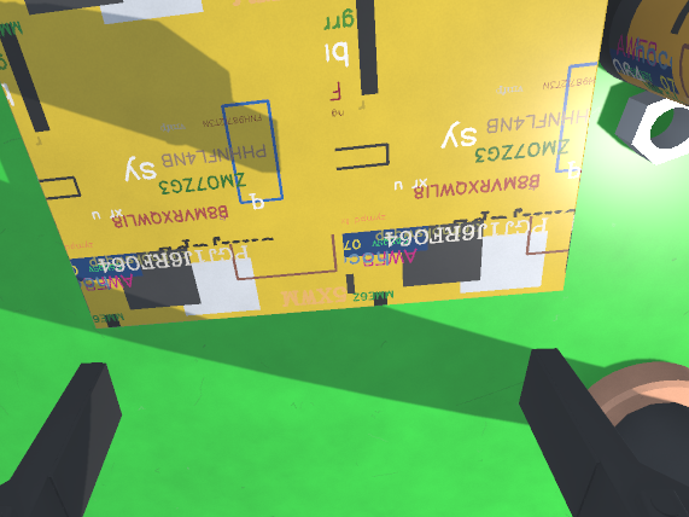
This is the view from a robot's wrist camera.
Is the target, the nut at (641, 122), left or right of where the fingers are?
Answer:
Right for the nut at (641, 122).
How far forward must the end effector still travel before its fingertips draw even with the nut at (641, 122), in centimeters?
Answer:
Around 14.3 centimeters forward.
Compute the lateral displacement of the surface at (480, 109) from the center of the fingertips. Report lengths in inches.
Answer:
About 2.5 inches right, I think.
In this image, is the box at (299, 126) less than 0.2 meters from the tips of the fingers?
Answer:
Yep
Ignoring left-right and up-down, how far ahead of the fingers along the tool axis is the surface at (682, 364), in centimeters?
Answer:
About 15.5 centimeters, forward only.
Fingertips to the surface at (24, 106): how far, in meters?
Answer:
It measures 0.156 meters.
